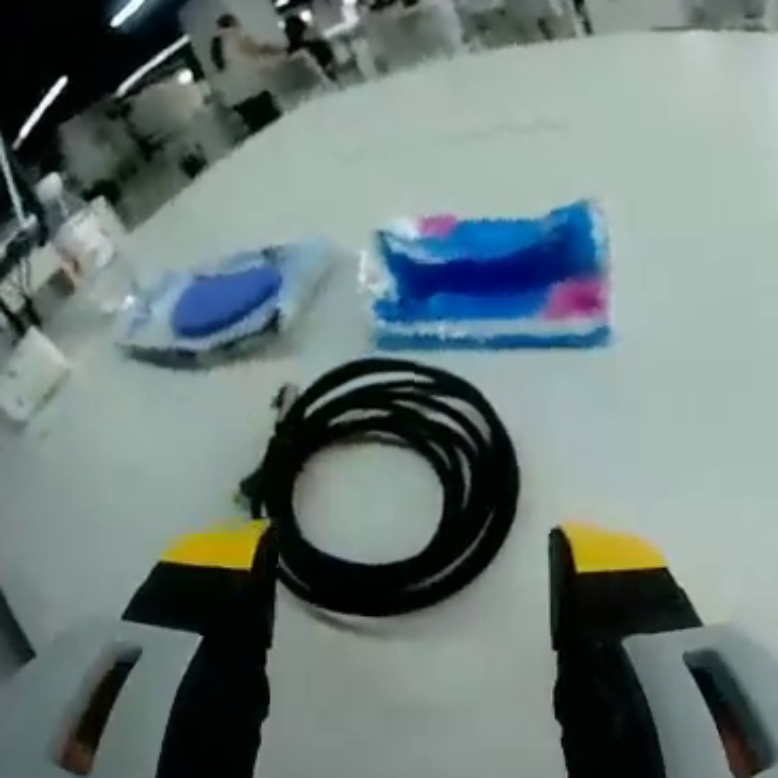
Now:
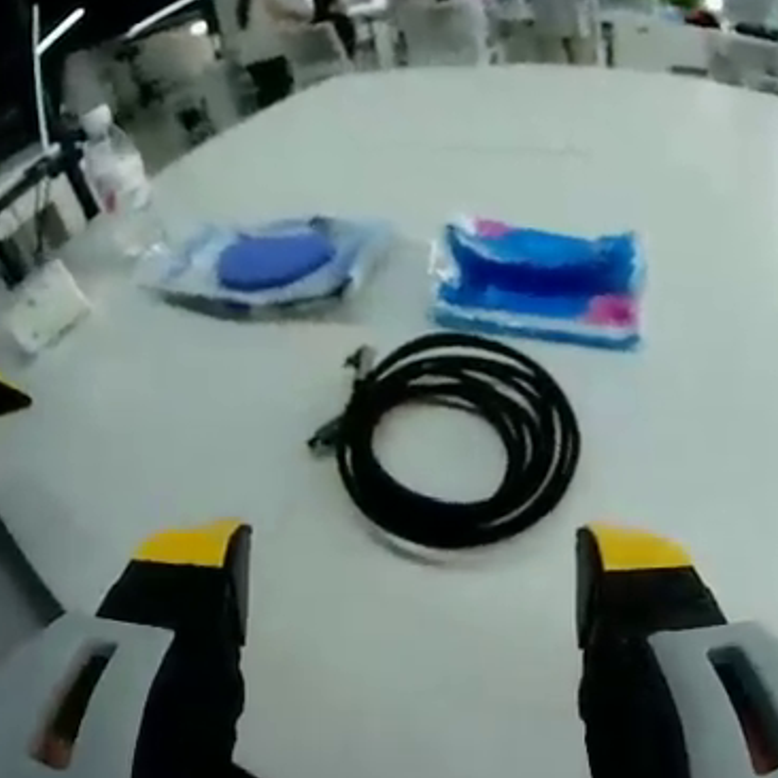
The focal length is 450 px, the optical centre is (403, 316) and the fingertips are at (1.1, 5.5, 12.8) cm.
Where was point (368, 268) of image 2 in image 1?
[304, 294]
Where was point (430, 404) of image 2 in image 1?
[360, 442]
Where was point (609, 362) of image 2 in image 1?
[573, 361]
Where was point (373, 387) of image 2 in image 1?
[293, 430]
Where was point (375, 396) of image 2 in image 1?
[296, 440]
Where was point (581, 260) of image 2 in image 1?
[531, 243]
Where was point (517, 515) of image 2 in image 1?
[453, 569]
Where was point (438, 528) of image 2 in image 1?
[364, 594]
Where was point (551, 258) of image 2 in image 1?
[499, 248]
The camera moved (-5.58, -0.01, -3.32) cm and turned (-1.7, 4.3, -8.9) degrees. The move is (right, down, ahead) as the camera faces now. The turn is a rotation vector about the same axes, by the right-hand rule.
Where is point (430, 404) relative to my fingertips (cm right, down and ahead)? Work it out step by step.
Match in image 1: (360, 442)
Lens distortion: small
Without the rotation = (360, 442) rotated by (1.7, -4.3, 8.9) degrees = (308, 418)
Parallax in x = 308 - 430 = -122 px
Pixels from centre = 308 - 403 = -95 px
Depth = (focal length * move right - pixels from centre * move ahead) / parallax = (450 * (-5.58) - (-95) * (-3.32)) / (-122) = (-2511 - 315.4) / (-122) = -2826.4 / (-122) = 23.2 cm
Right of the camera = (x - centre x) * depth / focal length = (430 - 403) * 23.2 / 450 = 1.4 cm
Down from the camera = (y - centre y) * depth / focal length = (404 - 316) * 23.2 / 450 = 4.5 cm
From the fingertips = (right, down, depth) - fingertips = (1.4, 4.5, 23.2) - (1.1, 5.5, 12.8) = (0.3, -1.0, 10.4) cm
Between the fingers? no
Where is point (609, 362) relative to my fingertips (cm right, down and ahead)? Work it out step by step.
Match in image 1: (573, 361)
Lens distortion: too large to triangulate
Estimated depth ~ 23.2 cm
Right of the camera ~ 11.5 cm
Down from the camera ~ 2.6 cm
From the fingertips = (right, down, depth) - fingertips = (11.5, 2.6, 23.2) - (1.1, 5.5, 12.8) = (10.4, -2.9, 10.4) cm
Between the fingers? no
